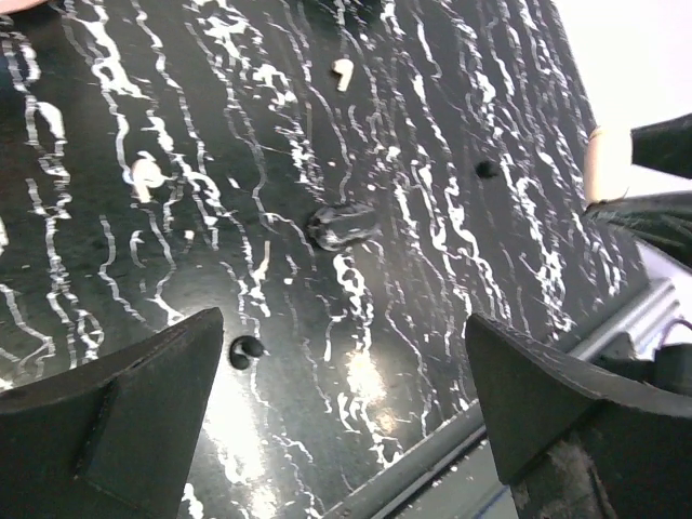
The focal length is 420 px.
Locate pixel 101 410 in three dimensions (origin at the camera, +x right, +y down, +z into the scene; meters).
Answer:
(-0.045, 0.027, 0.076)

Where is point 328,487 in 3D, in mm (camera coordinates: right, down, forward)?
(-17, 192, 359)

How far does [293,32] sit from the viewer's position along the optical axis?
413mm

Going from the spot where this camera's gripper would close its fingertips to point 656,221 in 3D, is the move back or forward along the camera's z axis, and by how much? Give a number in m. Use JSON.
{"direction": "forward", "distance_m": 0.092}

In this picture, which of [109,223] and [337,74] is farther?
[337,74]

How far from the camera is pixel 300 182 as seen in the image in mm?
391

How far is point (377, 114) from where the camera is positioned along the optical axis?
45.4cm

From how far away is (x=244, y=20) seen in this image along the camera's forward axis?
0.39 meters

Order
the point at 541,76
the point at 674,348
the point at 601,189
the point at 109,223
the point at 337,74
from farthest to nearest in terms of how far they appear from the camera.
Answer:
the point at 541,76 > the point at 674,348 > the point at 337,74 > the point at 109,223 > the point at 601,189

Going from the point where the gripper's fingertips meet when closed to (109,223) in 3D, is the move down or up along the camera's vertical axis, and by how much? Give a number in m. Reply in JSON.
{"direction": "up", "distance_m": 0.048}

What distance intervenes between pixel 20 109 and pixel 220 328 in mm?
260

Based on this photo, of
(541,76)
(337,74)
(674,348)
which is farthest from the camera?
(541,76)

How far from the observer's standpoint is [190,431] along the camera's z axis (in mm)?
120

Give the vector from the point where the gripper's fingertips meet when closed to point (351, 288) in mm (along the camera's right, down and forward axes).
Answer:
(6, 4, 253)

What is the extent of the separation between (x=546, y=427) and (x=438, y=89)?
49.4 centimetres

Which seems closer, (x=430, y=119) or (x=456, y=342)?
(x=456, y=342)

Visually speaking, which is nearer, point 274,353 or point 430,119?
point 274,353

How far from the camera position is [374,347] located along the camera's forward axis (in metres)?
0.41

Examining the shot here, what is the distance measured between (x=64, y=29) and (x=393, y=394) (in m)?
0.40

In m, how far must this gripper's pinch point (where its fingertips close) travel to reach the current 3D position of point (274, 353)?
0.22

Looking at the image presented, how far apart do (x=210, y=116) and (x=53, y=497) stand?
33.7 centimetres

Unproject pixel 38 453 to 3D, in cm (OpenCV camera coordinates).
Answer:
(-4.5, 2.8, 6.1)

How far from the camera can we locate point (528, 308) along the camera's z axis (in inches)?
21.01

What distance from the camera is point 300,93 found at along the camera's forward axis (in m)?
0.41

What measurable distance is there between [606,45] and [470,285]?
21.55 inches

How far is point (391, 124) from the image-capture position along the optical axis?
1.515 feet

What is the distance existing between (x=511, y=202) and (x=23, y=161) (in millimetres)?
511
